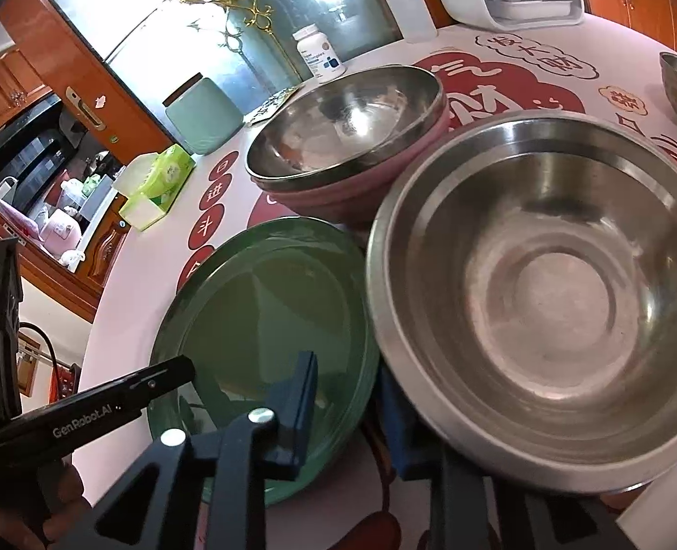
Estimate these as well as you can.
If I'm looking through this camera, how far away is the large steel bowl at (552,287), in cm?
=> 10.6 centimeters
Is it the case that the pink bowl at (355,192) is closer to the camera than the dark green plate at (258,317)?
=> Yes
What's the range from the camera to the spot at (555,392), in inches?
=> 3.3 inches
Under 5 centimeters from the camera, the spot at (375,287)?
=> No
